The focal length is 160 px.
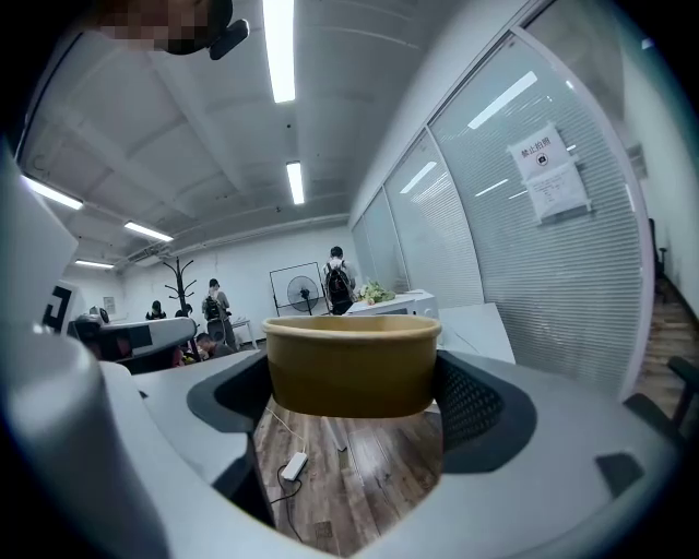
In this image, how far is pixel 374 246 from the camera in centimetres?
317.9

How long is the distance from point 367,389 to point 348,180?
4144 millimetres

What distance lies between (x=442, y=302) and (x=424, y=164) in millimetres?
1430

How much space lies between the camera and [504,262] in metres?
0.874

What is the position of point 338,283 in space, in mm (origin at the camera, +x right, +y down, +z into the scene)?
(-173, 93, 2238)

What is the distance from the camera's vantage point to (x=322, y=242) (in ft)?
14.906

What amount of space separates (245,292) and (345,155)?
423.2 cm

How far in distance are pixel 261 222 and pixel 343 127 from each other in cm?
310.9

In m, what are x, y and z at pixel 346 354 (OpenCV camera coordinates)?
(-0.002, 0.042, 0.084)

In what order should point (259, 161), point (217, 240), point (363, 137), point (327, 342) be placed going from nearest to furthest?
point (327, 342) → point (363, 137) → point (259, 161) → point (217, 240)

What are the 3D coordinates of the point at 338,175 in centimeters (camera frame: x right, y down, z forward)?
(-30.5, -243.0, 359.0)

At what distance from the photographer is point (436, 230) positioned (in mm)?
1477

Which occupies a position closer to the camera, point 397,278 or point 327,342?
point 327,342

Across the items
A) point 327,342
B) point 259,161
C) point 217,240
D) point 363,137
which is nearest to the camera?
point 327,342

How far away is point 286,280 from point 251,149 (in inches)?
123.08

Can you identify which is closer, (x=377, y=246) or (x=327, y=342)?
(x=327, y=342)

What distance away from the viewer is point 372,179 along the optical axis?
242.2cm

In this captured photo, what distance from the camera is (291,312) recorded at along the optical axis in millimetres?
4240

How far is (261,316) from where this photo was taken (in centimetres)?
416.6

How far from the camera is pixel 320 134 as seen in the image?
7.672 feet

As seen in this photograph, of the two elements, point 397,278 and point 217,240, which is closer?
point 397,278

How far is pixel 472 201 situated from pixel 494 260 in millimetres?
458

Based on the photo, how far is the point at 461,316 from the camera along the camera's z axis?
1.011 metres
